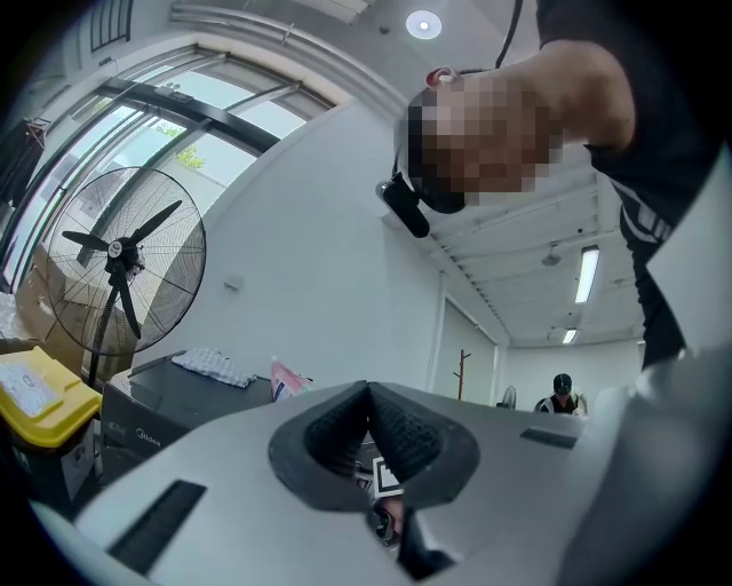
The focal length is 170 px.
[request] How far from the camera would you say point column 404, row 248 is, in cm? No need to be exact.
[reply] About 188 cm.
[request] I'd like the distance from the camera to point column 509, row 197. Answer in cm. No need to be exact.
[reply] The camera is 130 cm from point column 509, row 197.
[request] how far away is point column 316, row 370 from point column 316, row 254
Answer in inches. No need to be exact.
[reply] Just about 33 in.
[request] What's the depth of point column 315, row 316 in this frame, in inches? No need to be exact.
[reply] 47 in or so.
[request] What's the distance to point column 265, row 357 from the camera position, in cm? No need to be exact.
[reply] 95 cm from the camera.
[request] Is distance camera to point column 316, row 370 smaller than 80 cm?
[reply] no
